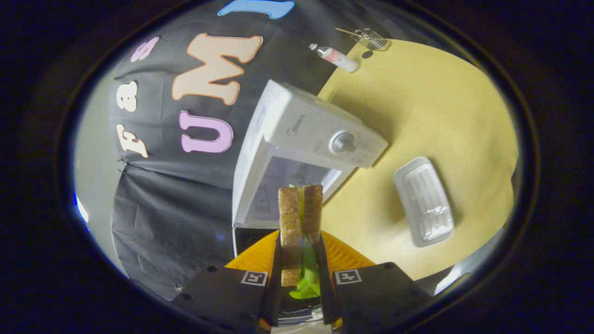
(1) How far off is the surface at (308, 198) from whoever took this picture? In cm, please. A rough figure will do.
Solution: 12
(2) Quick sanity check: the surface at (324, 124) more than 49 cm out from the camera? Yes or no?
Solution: No.
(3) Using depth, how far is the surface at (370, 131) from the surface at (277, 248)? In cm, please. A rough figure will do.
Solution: 24
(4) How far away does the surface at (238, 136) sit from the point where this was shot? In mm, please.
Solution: 660
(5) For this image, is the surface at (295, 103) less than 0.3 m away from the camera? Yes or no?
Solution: Yes.
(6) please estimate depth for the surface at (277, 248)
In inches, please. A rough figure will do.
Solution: 4
